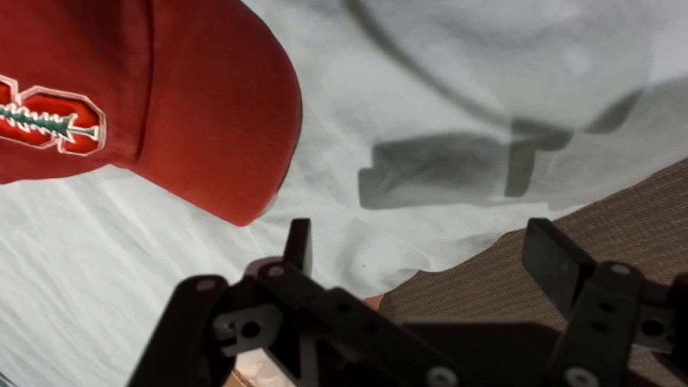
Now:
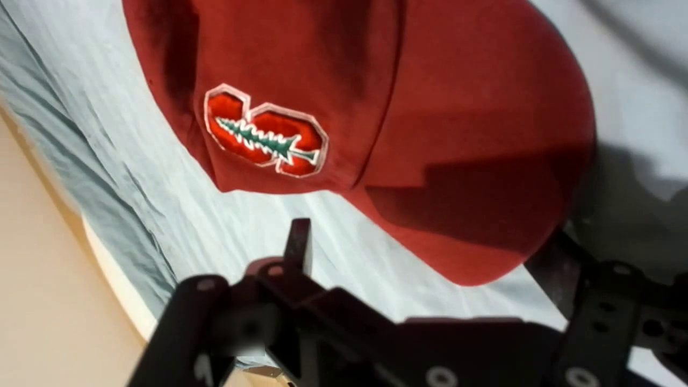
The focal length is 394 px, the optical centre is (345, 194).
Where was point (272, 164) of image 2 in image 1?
[53, 145]
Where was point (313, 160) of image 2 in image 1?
[94, 136]
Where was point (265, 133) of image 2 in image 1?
[40, 114]
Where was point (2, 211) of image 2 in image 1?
out of view
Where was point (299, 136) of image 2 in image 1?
[75, 115]
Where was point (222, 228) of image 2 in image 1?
[12, 253]
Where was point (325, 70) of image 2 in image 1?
[88, 54]
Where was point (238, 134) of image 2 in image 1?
[10, 118]
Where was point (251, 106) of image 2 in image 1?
[20, 90]
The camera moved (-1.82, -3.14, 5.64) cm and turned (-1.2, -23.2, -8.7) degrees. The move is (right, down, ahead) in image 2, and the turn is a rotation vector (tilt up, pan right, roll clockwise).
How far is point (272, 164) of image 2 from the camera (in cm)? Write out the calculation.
In image 1: (53, 145)
Lens distortion: small
Without the rotation = (53, 145) rotated by (1.2, 23.2, 8.7) degrees = (259, 120)
Parallax in y = 120 - 164 = -44 px
Pixels from centre = 120 - 194 = -74 px
Depth = (focal length * move down - pixels from centre * move ahead) / parallax = (394 * (-3.14) - (-74) * 5.64) / (-44) = (-1237.16 - (-417.36)) / (-44) = -819.8 / (-44) = 18.6 cm
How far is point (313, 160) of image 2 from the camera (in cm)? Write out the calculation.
In image 1: (94, 136)
Lens distortion: small
Without the rotation = (94, 136) rotated by (1.2, 23.2, 8.7) degrees = (290, 115)
Parallax in y = 115 - 160 = -45 px
Pixels from centre = 115 - 194 = -79 px
Depth = (focal length * move down - pixels from centre * move ahead) / parallax = (394 * (-3.14) - (-79) * 5.64) / (-45) = (-1237.16 - (-445.56)) / (-45) = -791.6 / (-45) = 17.6 cm
